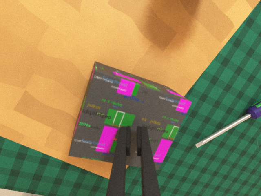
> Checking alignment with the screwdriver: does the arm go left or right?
Right.
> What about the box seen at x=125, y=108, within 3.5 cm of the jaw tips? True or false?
True.
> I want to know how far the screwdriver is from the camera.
20.4 cm.
